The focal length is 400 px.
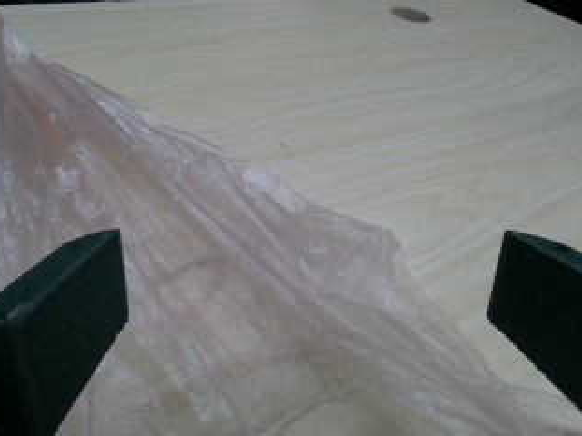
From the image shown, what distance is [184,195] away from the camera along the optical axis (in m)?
0.203

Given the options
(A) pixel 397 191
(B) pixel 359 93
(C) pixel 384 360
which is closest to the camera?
(C) pixel 384 360

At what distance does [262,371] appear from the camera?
0.153m

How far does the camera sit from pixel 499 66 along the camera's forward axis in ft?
1.327

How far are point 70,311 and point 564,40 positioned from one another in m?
0.605

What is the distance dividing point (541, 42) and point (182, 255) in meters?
0.502

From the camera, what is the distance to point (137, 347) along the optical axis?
0.152m

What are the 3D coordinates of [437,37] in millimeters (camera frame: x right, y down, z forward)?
(160, -199, 439)

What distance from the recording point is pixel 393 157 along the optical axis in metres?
0.267

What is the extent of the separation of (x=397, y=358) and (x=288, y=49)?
0.971 feet

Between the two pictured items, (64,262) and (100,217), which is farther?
(100,217)

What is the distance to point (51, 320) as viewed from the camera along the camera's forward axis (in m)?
0.063

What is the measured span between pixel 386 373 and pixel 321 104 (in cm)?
20.7

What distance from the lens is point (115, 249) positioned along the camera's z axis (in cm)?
8.4

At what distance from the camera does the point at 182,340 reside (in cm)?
15.7

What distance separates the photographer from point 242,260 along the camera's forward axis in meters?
0.188

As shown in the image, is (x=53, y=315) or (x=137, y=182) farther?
(x=137, y=182)

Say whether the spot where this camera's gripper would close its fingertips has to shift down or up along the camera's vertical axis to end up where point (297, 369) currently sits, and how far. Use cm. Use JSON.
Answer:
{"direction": "down", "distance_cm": 5.3}

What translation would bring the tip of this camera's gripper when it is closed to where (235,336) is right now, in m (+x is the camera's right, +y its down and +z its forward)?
(-0.027, 0.042, 0.048)

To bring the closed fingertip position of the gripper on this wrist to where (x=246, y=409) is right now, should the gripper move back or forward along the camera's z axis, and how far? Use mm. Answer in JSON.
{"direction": "forward", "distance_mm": 29}

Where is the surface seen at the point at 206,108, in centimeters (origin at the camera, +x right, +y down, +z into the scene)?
(-6.0, -7.8, 27.6)

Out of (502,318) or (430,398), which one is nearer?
(502,318)

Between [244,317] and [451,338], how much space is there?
0.092m

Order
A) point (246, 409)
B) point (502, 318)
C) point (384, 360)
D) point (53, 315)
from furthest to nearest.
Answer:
point (384, 360)
point (246, 409)
point (502, 318)
point (53, 315)

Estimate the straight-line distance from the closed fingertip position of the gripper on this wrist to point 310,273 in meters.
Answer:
0.078

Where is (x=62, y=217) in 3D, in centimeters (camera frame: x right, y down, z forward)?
(-11.0, 0.0, 18.4)

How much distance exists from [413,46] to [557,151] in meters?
0.184
